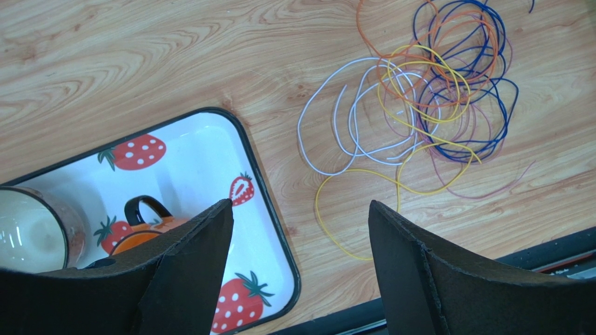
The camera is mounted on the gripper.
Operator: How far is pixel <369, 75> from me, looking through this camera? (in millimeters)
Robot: Close to 369 mm.
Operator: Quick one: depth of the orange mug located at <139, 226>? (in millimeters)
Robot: It's roughly 298 mm from the lens.
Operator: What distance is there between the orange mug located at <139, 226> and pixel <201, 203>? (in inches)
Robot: Just about 3.3 in.
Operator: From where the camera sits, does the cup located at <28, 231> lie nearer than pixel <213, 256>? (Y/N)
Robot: N
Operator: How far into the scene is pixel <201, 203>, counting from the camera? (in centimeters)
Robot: 37.2 cm, roughly.
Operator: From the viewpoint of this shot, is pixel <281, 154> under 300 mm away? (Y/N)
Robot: N
